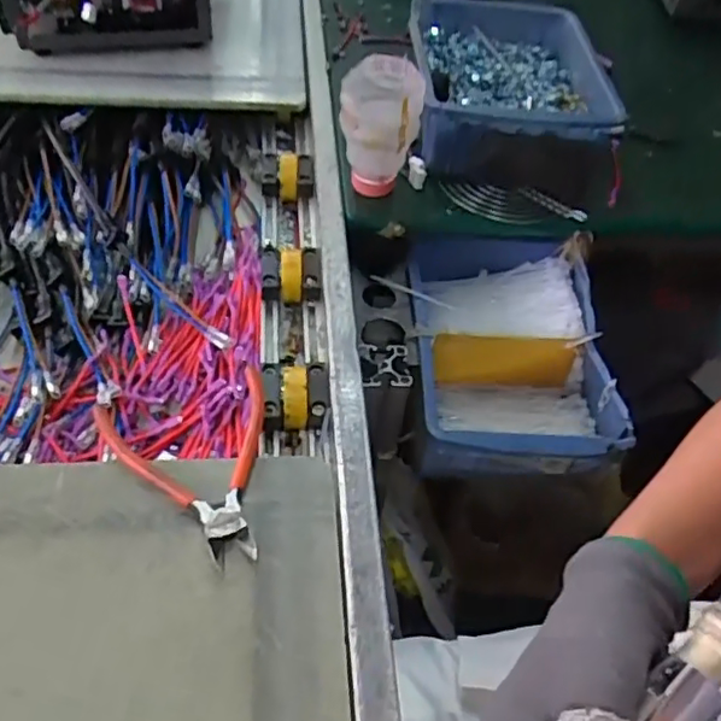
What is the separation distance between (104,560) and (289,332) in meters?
0.259

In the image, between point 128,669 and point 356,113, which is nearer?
point 128,669

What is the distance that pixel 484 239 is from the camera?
0.660 m

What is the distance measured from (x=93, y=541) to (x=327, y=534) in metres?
0.138

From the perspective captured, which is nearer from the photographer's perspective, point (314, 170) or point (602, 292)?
point (314, 170)

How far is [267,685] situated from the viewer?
1.222 feet

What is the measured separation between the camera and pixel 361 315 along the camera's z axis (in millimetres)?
588

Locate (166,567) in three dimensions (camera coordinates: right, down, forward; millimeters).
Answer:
(-113, 121, 407)

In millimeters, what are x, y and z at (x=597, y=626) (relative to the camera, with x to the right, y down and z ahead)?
(103, 116, 304)

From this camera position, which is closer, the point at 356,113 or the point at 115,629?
the point at 115,629

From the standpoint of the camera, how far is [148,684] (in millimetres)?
368

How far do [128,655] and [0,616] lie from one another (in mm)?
74

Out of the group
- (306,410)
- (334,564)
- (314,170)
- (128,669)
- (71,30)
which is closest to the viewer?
(128,669)

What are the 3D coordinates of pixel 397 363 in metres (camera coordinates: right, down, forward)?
(0.028, 0.002, 0.541)

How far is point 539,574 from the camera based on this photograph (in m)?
1.273

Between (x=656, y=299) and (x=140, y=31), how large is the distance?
0.684m

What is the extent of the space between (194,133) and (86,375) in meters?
0.311

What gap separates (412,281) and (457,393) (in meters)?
0.126

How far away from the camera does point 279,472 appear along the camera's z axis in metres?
0.455

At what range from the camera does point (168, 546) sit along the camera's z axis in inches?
16.28

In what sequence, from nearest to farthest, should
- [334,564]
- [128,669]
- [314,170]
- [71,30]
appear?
[128,669]
[334,564]
[314,170]
[71,30]

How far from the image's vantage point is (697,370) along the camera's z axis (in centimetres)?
88.6

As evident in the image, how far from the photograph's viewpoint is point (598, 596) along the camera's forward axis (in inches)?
12.54
